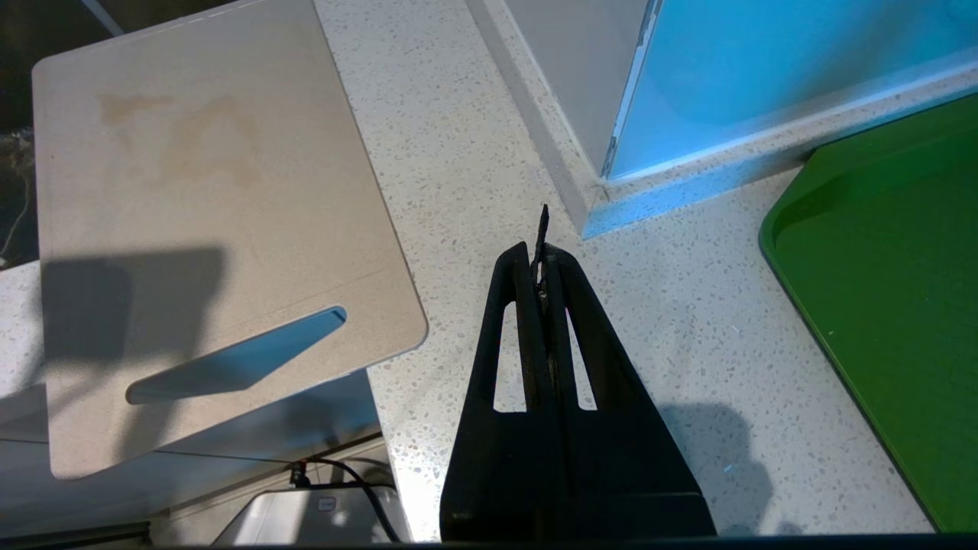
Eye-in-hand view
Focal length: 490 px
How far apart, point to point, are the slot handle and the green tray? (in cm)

~44.7 cm.

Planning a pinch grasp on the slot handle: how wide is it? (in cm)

~3.1 cm.

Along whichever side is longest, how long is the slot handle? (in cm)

~13.7 cm.

